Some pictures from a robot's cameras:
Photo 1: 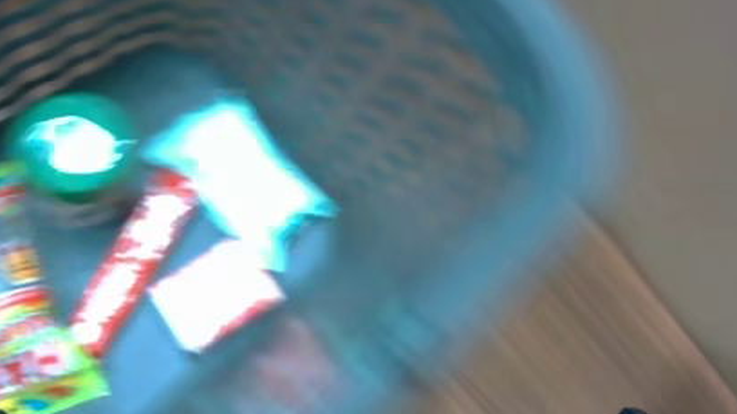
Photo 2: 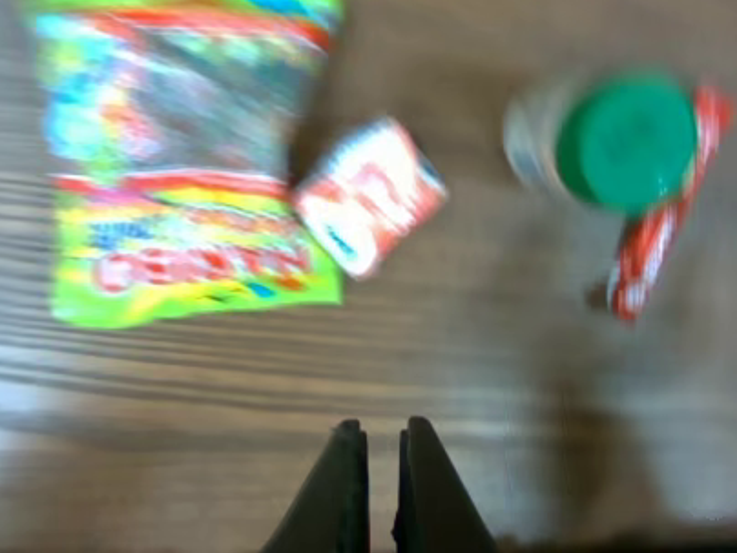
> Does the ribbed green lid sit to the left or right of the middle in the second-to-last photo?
left
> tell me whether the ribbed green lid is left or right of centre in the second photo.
right
